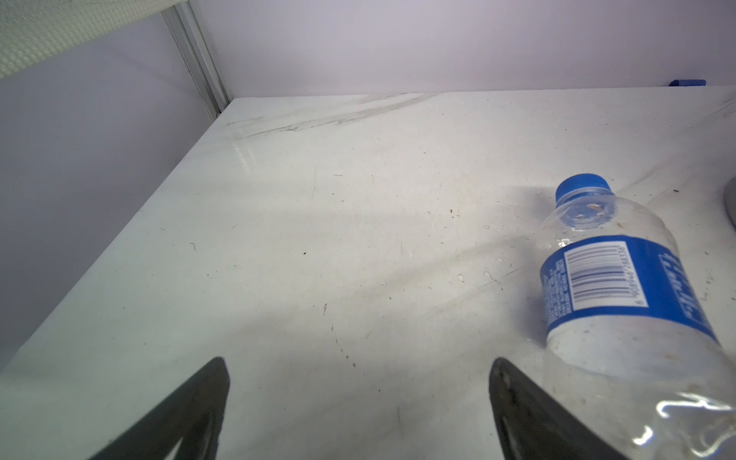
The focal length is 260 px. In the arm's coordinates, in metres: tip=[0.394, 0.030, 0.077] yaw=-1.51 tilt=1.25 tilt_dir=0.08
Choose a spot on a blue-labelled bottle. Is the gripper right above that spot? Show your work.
Blue-labelled bottle: at (640, 371)
Spot straight below the gripper: (368, 414)
Offset right in the picture ≈ 0.103 m
Offset up in the picture ≈ 0.000 m
Picture right, in the arm's axes = (cos(yaw), sin(yaw)) = (cos(-1.51), sin(-1.51)) = (0.061, -0.998)
Picture up, in the arm's axes = (-sin(yaw), cos(yaw)) = (0.998, 0.061)
Move = offset right · picture right + offset up · picture up = 0.103 · (0.061, -0.998) + 0.000 · (0.998, 0.061) = (0.006, -0.103) m
Target = tip + move = (0.394, 0.030) + (0.006, -0.103) = (0.400, -0.073) m
Length of the move = √(0.006² + (-0.103)²) = 0.103 m
Lined up (within 0.02 m)? 0.103 ≥ 0.02, so no
